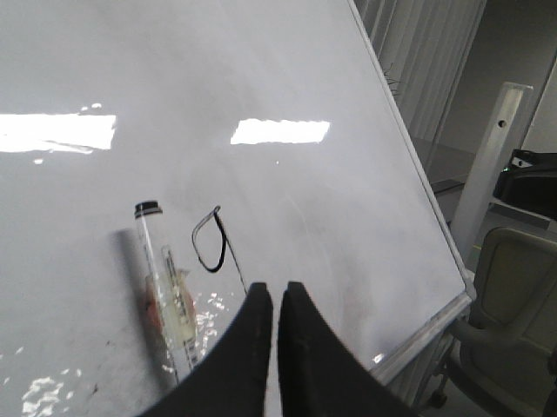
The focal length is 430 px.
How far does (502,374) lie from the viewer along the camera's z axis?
112.8 cm

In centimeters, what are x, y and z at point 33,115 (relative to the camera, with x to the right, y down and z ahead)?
(-13.4, -4.1, 23.6)

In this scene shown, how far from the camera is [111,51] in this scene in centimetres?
29.4

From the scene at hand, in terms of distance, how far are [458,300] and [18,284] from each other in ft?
1.78

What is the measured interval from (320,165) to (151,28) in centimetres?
20.7

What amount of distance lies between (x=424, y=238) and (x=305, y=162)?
0.25 meters

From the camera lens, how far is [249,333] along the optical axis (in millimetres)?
85

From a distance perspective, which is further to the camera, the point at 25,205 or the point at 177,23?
the point at 177,23

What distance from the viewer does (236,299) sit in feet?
0.96

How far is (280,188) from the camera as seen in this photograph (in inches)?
14.89

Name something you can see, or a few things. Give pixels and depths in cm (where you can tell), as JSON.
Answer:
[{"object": "office chair", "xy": [513, 322], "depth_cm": 103.4}, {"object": "white post", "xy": [492, 182]}]

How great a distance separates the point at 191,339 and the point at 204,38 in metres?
0.26

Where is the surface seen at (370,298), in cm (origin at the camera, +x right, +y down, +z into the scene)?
(9.0, 10.6, 42.6)

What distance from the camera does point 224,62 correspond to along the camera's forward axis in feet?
1.27

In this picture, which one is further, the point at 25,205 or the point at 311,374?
the point at 25,205

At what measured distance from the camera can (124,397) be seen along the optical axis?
0.22 meters

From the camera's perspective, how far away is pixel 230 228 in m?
0.31

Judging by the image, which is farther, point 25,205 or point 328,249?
point 328,249
